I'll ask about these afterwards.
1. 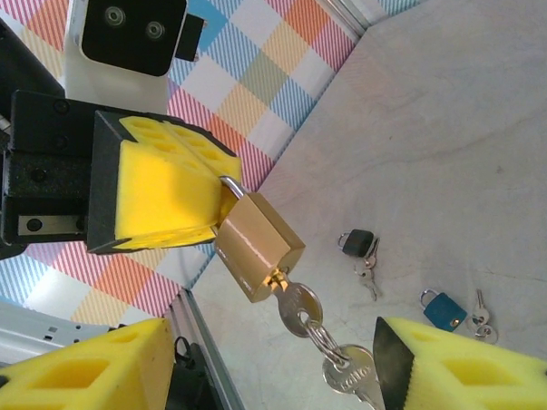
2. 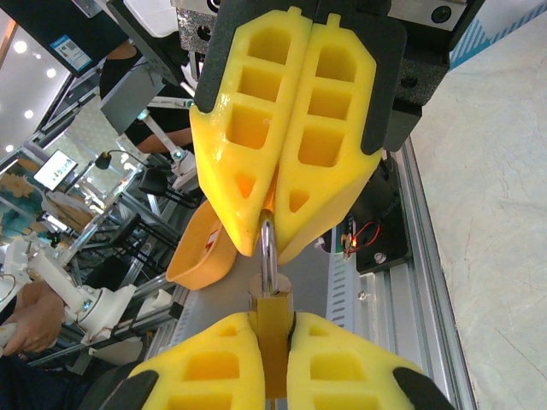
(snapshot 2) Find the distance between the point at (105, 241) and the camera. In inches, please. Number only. 137.1
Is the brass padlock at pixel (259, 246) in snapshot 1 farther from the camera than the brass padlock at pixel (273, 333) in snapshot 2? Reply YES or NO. YES
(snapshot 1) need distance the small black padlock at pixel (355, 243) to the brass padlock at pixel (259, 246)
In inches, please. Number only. 12.7
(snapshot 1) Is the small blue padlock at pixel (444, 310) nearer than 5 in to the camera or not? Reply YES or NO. NO
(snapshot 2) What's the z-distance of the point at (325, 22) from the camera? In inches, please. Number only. 3.5
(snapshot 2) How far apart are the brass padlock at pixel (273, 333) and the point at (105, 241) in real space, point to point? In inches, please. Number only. 150.6
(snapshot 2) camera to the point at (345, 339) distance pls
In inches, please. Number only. 2.9
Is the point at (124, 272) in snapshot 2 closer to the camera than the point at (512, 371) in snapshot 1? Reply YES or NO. NO
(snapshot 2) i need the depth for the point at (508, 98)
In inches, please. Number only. 17.0
